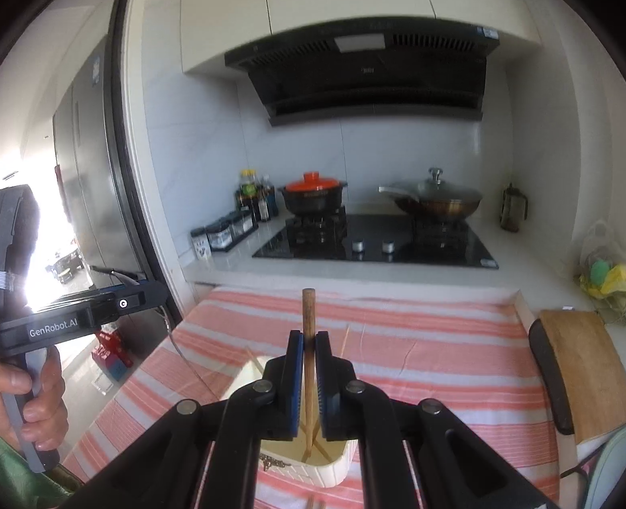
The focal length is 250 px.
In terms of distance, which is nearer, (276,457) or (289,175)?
(276,457)

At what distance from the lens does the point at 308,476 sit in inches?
7.71

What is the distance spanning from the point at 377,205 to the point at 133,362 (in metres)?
1.920

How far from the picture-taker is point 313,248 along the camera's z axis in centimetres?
77.4

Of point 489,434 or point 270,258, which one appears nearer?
point 489,434

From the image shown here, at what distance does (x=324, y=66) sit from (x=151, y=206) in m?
0.754

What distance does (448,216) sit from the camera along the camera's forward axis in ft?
2.086

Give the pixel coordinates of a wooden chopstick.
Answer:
(308,315)

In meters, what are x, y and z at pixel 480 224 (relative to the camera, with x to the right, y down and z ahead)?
(0.695, -0.137, 0.851)

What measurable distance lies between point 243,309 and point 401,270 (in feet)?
1.377

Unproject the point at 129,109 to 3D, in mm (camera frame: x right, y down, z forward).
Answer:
(-544, -453, 489)

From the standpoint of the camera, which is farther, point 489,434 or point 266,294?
point 266,294

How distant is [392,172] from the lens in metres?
0.987

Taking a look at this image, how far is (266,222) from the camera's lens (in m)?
1.105

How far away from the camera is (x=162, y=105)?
61.1 cm

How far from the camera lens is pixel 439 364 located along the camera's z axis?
0.384 meters

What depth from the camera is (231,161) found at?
1031 millimetres

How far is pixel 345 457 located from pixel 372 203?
1.013m
